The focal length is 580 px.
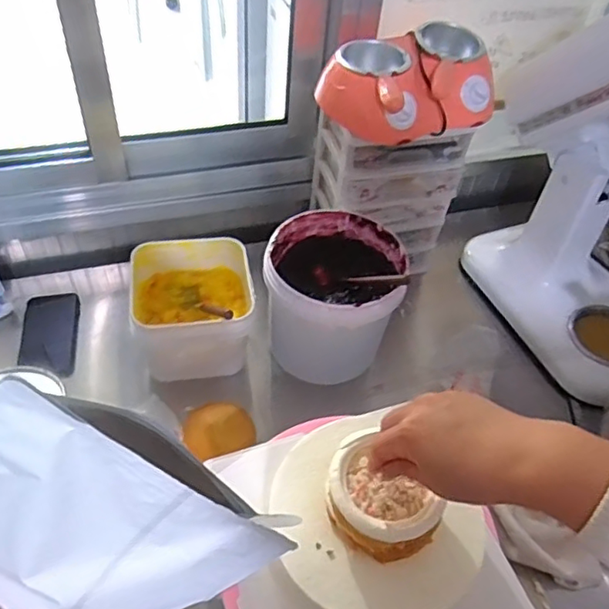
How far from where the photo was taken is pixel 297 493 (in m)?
0.541

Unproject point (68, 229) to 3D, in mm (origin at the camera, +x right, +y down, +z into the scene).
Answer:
(-401, -128, 990)

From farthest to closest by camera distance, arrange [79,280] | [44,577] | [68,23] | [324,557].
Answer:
[79,280] → [68,23] → [324,557] → [44,577]

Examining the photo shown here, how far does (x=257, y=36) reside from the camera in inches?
80.61

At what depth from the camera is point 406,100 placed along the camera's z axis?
2.453ft

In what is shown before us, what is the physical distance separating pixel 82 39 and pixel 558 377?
82.3 centimetres

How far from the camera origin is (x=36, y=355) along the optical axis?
848mm

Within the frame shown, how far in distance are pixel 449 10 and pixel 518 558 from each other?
79.0 cm

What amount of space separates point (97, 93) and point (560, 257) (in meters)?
0.742

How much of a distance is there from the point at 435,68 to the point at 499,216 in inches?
19.88

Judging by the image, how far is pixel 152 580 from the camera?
0.350 meters

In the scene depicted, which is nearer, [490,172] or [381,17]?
[381,17]

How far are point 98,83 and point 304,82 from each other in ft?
1.035

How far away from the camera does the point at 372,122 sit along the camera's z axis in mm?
762

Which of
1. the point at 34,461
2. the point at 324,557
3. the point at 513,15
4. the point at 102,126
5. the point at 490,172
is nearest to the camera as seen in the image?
the point at 34,461

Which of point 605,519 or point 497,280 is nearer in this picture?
point 605,519

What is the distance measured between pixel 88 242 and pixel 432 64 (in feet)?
2.032

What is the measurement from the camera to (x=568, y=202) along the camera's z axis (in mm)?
884

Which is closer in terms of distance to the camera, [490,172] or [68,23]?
[68,23]

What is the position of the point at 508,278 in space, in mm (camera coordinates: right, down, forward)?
(341, -43, 974)

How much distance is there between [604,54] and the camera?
0.848 m

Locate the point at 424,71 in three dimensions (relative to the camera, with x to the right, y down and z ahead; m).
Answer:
(0.161, -0.314, 0.784)

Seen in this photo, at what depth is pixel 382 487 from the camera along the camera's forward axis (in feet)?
1.613
